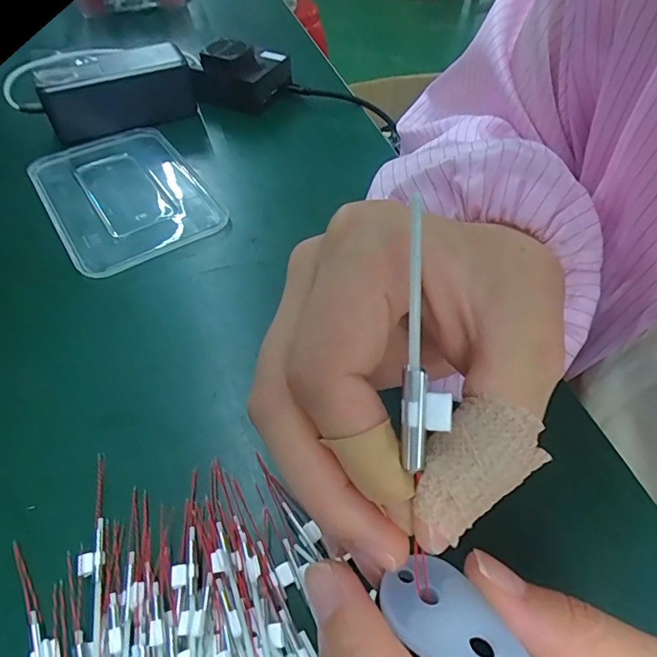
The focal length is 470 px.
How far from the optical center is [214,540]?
21.1 centimetres

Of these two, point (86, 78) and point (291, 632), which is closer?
point (291, 632)

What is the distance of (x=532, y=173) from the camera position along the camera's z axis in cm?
16.5

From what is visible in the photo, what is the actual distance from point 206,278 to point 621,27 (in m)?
0.260

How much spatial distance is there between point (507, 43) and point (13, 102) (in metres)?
0.416

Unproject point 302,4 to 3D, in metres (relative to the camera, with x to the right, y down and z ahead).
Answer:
(-0.068, -0.855, 1.237)

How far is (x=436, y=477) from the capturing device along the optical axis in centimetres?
10.1

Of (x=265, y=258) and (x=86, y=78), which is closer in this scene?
(x=265, y=258)

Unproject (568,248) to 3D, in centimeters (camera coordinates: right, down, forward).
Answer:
(8.4, -2.8, 16.5)

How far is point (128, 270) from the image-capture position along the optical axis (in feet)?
1.067

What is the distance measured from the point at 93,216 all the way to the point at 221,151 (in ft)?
0.425

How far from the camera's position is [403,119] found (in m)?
0.338

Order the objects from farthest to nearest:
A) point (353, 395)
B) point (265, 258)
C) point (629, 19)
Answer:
point (265, 258) → point (629, 19) → point (353, 395)

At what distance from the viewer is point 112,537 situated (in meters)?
0.216

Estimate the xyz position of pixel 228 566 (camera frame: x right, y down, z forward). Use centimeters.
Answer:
(-4.3, 10.2, 20.1)

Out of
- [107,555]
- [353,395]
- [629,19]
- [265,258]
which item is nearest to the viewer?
[353,395]

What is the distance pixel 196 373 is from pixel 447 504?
206 millimetres

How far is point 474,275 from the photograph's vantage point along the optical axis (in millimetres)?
119

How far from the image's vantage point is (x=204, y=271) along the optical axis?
1.076 feet

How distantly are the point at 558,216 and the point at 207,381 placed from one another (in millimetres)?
199

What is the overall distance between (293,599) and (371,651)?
114 millimetres

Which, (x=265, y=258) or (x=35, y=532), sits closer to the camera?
(x=35, y=532)

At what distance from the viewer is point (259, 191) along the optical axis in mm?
387
